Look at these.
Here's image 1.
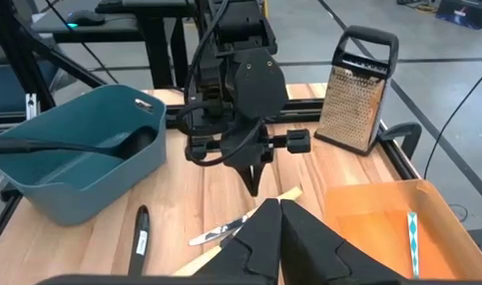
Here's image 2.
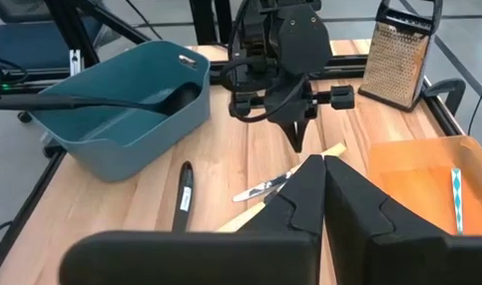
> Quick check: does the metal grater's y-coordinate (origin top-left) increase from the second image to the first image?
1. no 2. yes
2
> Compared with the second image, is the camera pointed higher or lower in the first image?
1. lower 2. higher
2
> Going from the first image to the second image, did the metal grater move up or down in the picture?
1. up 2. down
1
